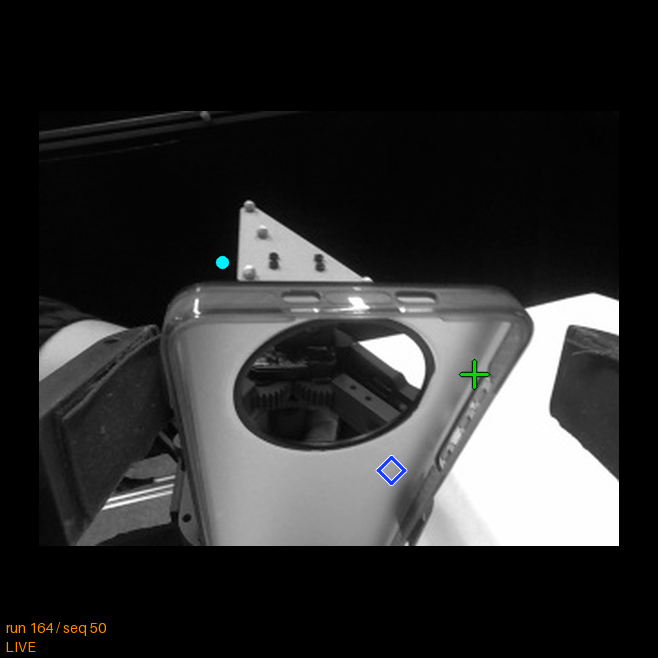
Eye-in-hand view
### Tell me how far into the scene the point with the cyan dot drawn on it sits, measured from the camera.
approx. 41.9 in

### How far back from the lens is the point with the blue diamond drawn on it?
approx. 5.3 in

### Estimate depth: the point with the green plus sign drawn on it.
approx. 4.0 in

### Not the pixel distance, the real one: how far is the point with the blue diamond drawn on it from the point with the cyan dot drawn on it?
approx. 39.6 in

